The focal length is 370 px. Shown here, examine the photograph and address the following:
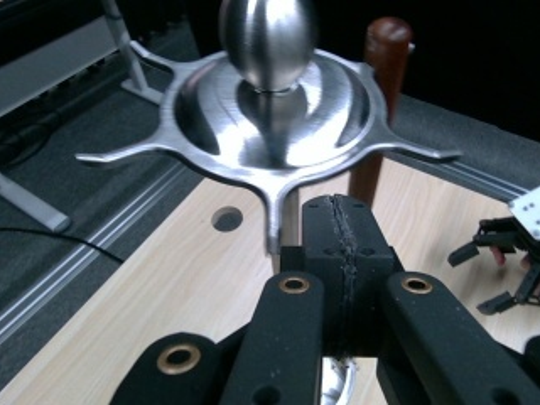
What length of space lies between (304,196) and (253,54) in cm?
49.9

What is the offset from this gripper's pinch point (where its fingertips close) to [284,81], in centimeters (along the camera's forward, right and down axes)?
(0.7, -1.4, -4.7)

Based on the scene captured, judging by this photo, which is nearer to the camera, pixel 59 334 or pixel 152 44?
pixel 59 334

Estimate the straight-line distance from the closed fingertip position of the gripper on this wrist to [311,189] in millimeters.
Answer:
509

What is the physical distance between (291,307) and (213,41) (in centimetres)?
173.7

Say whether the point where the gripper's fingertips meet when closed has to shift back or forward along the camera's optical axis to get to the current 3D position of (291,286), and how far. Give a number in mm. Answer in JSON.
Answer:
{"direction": "back", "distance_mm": 39}

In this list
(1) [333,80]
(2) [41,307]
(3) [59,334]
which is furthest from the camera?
(2) [41,307]

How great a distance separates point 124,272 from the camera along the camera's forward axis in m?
0.545

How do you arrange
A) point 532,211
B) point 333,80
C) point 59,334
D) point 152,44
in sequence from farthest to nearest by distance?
point 152,44 > point 59,334 > point 532,211 > point 333,80

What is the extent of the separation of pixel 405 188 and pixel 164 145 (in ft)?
1.791

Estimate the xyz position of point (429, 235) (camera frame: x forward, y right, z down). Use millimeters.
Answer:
(545, 246, 51)

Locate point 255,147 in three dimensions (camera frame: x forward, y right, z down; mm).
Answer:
(120, -4, -18)

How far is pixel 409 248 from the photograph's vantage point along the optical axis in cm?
53.5

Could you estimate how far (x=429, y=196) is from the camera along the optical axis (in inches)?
23.17

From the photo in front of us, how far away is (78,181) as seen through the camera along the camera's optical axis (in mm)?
1598

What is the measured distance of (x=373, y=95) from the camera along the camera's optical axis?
5.22 inches

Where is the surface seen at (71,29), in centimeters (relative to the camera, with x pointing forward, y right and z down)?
(163.7, -84.5, -74.2)

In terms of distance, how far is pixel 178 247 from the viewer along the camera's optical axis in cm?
56.5

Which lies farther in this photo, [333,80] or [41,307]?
[41,307]

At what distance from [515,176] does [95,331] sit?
1553 millimetres

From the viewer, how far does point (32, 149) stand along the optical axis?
5.689 ft

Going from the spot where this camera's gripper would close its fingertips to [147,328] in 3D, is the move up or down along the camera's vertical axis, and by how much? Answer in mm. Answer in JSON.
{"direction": "down", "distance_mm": 157}

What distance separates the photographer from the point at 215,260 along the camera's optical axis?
0.546 m

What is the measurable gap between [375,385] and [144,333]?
0.978 feet

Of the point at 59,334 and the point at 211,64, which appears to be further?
the point at 59,334

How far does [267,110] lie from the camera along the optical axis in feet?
0.410

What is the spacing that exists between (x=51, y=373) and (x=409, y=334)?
53.1 cm
